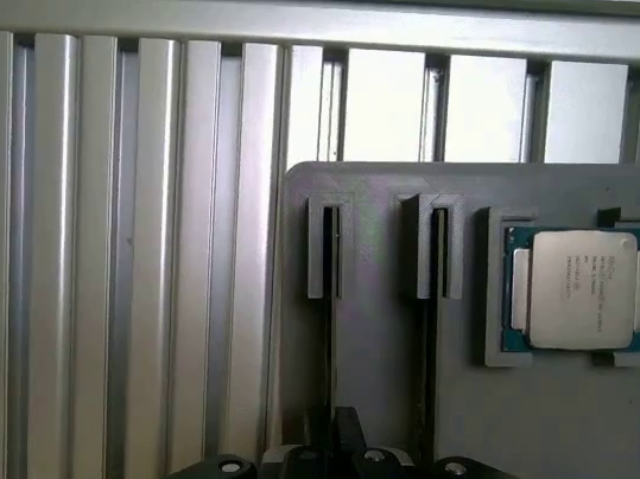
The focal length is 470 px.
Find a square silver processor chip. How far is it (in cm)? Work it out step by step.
Pixel: (582, 297)
Edges: (579, 348), (585, 230)
Span in pixels = √((585 - 579)² + (348 - 230)²) = 118 px
Physical span ≈ 4.2 cm
Distance = focal length × physical span / span in pixels = 470 × 4.2 / 118 = 16.7 cm
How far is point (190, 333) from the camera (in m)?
0.185
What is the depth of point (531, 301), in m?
0.163
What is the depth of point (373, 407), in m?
0.178
